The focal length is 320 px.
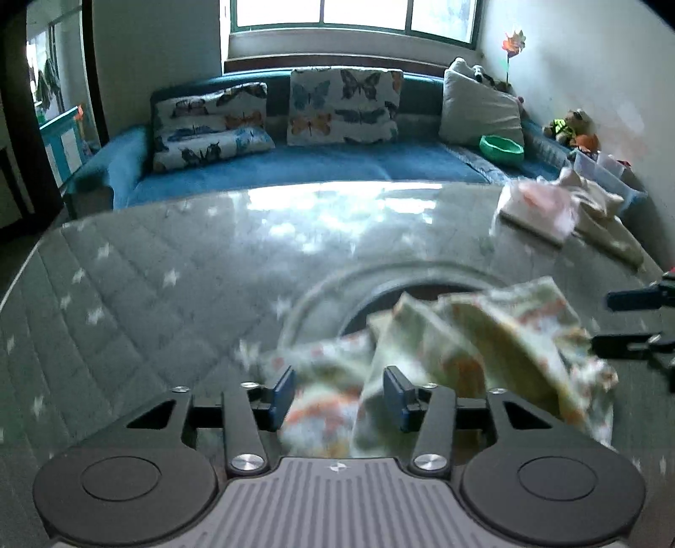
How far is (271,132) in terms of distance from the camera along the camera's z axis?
4.800 feet

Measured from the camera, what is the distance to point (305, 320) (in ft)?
0.911

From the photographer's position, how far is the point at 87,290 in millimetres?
284

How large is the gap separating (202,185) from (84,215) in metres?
0.516

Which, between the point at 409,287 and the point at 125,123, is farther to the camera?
the point at 125,123

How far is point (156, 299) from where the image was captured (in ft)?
0.929

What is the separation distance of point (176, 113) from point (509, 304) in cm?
165.8

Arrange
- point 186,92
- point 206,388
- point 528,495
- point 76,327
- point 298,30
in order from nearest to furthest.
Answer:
1. point 528,495
2. point 206,388
3. point 76,327
4. point 186,92
5. point 298,30

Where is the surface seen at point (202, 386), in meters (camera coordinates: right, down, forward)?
(-0.109, 0.071, 0.225)

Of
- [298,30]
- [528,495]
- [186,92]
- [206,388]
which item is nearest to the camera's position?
[528,495]

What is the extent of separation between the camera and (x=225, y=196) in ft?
1.390

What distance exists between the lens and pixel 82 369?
0.218m

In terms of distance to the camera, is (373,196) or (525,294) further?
(373,196)

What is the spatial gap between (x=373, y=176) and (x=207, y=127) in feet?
2.847

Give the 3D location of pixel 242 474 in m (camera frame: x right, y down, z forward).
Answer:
(-0.020, 0.037, 0.055)

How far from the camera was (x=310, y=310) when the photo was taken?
0.286m

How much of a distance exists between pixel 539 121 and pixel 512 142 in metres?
0.588

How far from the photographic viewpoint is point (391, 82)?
1.398 m

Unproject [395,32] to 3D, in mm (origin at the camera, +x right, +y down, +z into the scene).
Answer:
(441, -2100, 1803)

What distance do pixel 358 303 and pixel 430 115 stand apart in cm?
179.8

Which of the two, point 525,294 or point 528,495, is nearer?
point 528,495

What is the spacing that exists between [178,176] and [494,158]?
1.554m

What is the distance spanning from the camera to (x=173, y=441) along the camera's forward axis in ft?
0.208
